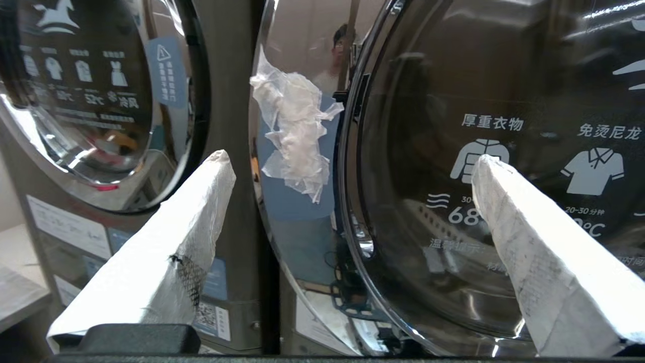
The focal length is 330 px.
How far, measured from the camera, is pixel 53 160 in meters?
0.64

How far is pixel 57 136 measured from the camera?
633mm

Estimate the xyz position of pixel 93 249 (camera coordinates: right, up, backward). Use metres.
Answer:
(-0.489, -0.137, -0.696)

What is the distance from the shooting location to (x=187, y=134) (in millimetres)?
497

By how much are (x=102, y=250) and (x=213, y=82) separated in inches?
18.54

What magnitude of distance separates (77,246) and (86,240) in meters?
0.04

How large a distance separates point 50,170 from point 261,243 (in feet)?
1.51

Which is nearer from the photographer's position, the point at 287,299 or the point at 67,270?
the point at 287,299

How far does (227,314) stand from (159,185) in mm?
274

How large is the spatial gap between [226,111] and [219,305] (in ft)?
1.20

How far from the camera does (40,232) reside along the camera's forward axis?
77.7 cm

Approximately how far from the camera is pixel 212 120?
1.619 feet

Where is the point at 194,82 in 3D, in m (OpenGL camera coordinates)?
(-0.180, 0.143, -0.458)

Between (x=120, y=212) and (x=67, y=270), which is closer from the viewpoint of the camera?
(x=120, y=212)

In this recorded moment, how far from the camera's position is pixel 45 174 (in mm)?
678

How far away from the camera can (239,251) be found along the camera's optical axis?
577mm

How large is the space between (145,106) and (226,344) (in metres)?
0.47

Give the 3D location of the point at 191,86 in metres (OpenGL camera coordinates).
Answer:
(-0.185, 0.138, -0.461)

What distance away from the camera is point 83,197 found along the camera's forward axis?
0.64m

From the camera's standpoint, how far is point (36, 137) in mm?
641
